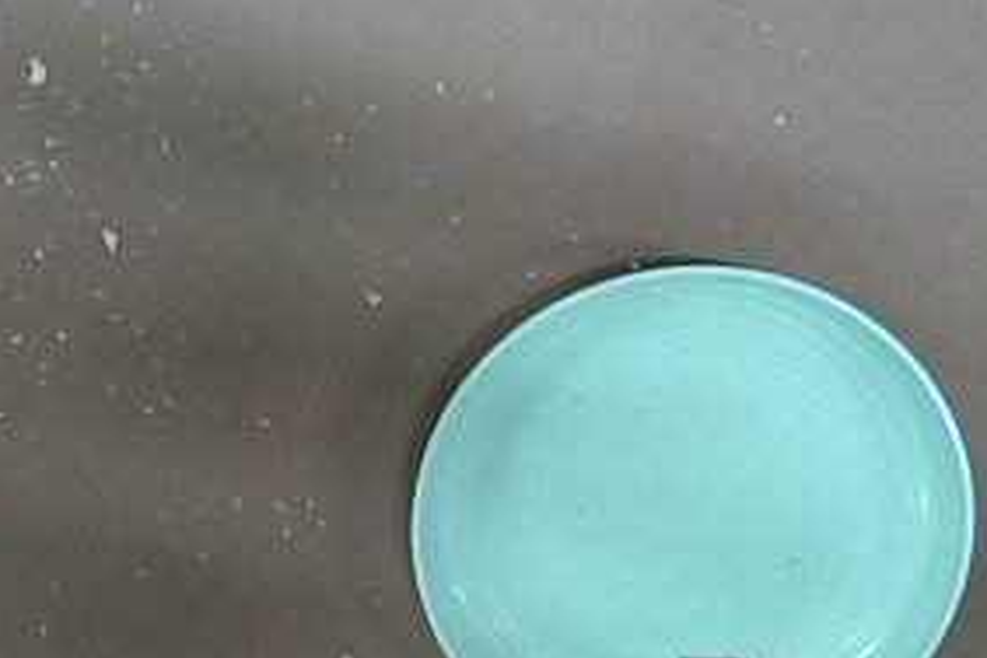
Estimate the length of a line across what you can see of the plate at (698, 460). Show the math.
Real size ≈ 20.0 cm
Edge pixels: (418, 570), (969, 468)
Size in pixels = √((969 - 418)² + (570 - 468)²) = 560 px
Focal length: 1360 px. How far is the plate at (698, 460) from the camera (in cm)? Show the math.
Distance from the camera = focal length × real size / size in pixels = 1360 × 20.0 / 560 = 48.6 cm
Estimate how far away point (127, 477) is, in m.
0.51
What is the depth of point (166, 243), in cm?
49.7
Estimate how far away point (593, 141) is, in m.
0.48
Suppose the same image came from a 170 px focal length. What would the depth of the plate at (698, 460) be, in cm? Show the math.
Distance from the camera = focal length × real size / size in pixels = 170 × 20.0 / 560 = 6.1 cm
